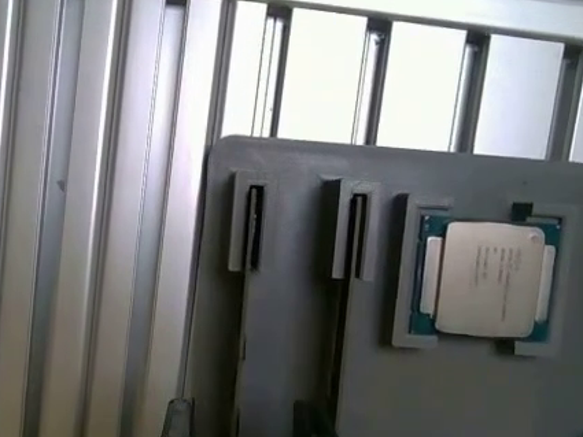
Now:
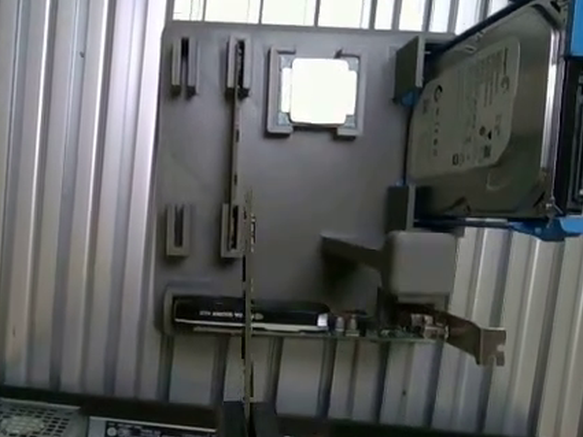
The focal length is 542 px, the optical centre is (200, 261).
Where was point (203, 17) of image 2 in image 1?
[276, 127]
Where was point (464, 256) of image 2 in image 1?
out of view
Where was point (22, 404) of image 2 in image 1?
out of view
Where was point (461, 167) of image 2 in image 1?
out of view
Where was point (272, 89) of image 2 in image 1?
[404, 270]
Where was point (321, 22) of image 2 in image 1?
[483, 144]
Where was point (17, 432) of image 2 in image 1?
out of view
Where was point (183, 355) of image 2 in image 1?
out of view
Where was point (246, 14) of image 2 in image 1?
[352, 126]
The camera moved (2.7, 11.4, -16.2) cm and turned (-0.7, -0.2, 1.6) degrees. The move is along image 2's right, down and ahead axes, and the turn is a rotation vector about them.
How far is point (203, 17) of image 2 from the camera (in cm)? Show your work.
Same point in image 1: (276, 127)
Lens distortion: small
Without the rotation = (276, 127) rotated by (0.7, 0.2, -1.6) degrees = (274, 118)
Disparity in y = 118 - 17 = 101 px
Pixels from centre = 118 - 261 = -143 px
Depth = (focal length * move down - pixels from centre * move ahead) / disparity = (542 * 11.4 - (-143) * (-16.2)) / 101 = (6178.8 - 2316.6) / 101 = 3862.2 / 101 = 38.2 cm
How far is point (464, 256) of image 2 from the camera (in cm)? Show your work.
Same point in image 1: out of view, so can't triangulate
Depth ~ 39.0 cm
